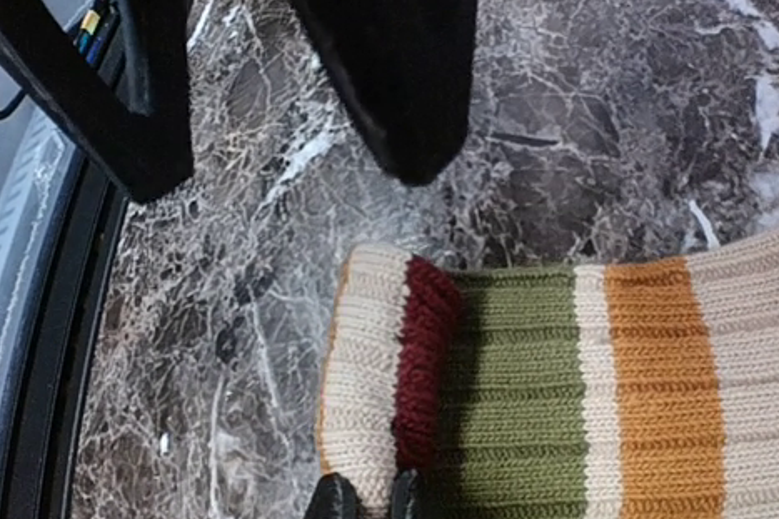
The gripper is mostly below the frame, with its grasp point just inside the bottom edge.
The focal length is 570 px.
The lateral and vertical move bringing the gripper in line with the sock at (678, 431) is 1.9 in to the right and 0.8 in up.
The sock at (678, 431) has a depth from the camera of 3.1 in.
